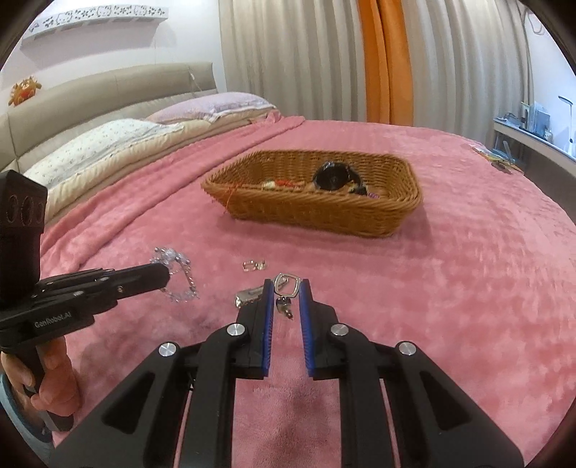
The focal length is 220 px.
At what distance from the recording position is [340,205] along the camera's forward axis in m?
0.226

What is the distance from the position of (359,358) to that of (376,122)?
6.733ft

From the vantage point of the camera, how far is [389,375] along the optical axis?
0.063 meters

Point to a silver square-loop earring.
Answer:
[286, 288]

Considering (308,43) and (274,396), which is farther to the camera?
(308,43)

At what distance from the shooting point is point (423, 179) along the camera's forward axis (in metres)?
0.389

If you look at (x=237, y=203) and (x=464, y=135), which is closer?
(x=237, y=203)

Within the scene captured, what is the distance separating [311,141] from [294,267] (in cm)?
62.8

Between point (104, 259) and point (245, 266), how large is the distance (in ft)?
0.811

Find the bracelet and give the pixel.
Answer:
[178,277]

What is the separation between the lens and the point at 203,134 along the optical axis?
786 mm

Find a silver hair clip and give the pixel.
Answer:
[246, 297]

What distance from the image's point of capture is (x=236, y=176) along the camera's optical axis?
14.15 inches

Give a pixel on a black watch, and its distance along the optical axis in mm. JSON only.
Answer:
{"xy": [333, 178], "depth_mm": 291}

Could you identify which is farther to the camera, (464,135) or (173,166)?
(464,135)

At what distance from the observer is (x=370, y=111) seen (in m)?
1.629

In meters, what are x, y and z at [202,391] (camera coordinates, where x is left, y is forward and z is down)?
(0.025, 0.049, 0.046)

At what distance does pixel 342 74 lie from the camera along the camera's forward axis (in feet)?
4.895

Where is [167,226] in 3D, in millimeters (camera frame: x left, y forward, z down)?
(195, 325, -12)

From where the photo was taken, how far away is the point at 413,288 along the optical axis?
182 mm

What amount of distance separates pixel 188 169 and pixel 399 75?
185.7cm
